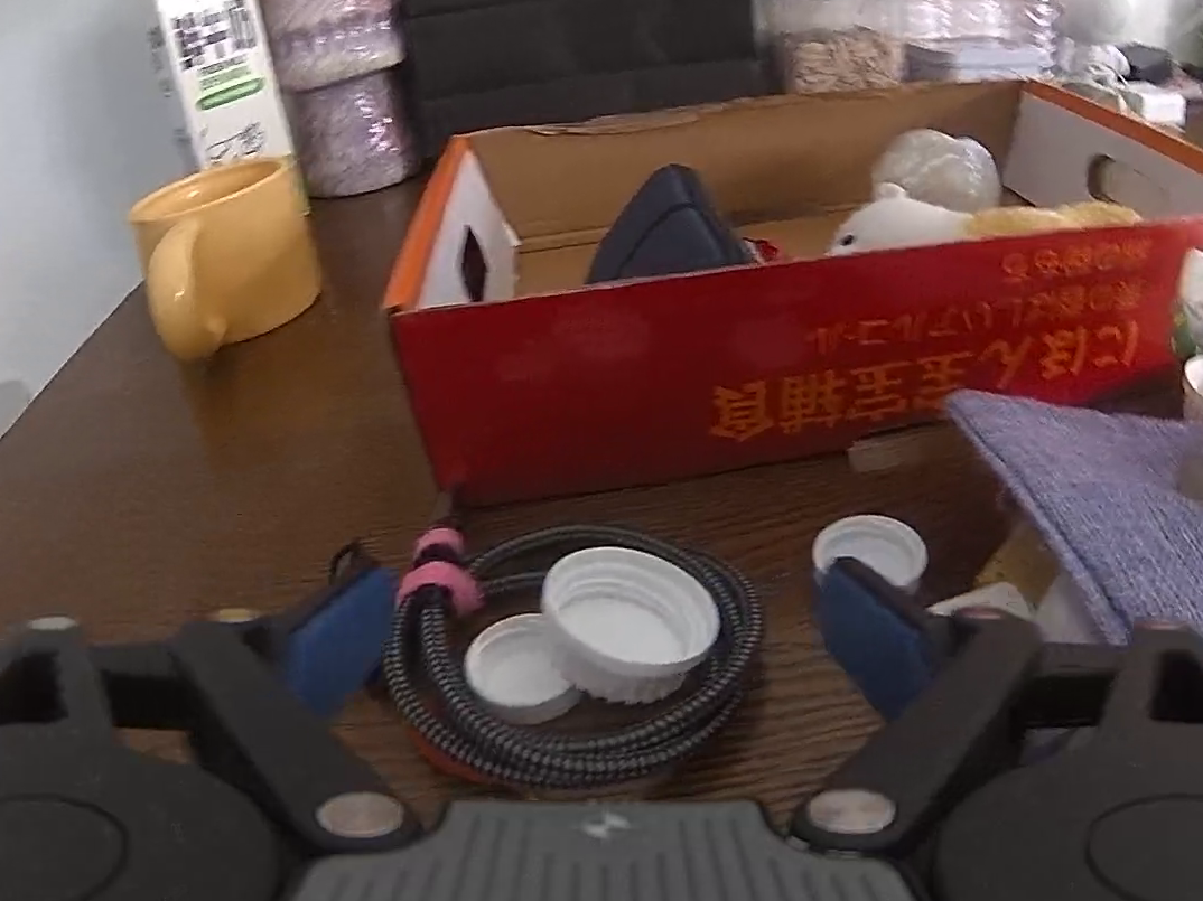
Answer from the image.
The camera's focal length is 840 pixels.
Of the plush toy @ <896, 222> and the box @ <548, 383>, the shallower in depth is the box.
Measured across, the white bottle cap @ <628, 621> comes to 4.1 centimeters.
